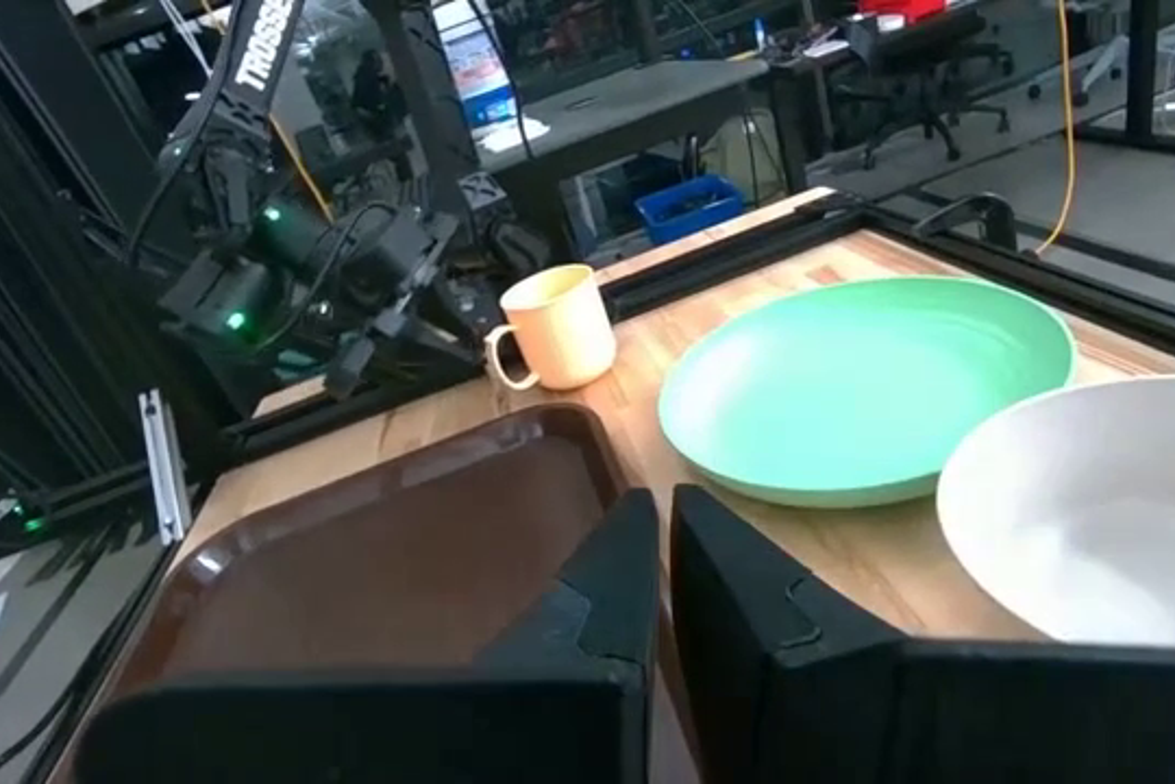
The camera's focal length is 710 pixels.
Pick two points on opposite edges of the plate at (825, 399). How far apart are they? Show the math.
Actual size: about 23.6 cm
Edge pixels: (659, 419), (1073, 367)
Size in pixels = sqrt((1073 - 659)^2 + (419 - 367)^2) = 417 px
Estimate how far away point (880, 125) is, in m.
3.532
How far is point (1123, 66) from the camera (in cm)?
315.9
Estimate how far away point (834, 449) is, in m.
0.435
